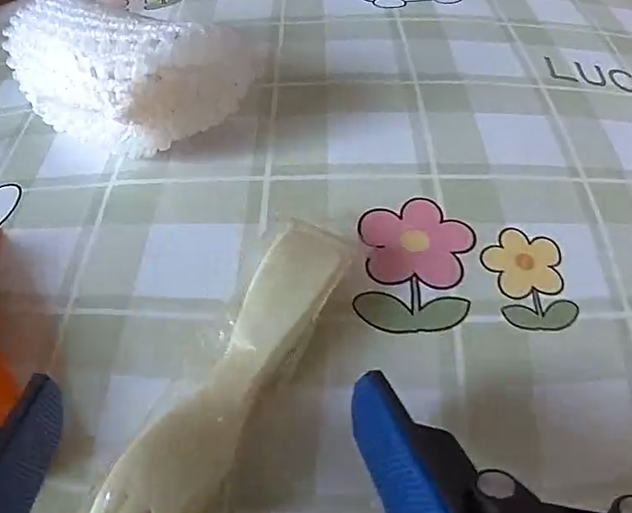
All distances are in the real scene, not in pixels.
| pixel (x=199, y=129) distance from pixel (x=596, y=282) | 16 cm. |
| range to pixel (x=596, y=282) | 17 cm. |
| pixel (x=418, y=214) z-depth | 19 cm. |
| lens-to-pixel (x=151, y=344) distance | 16 cm. |
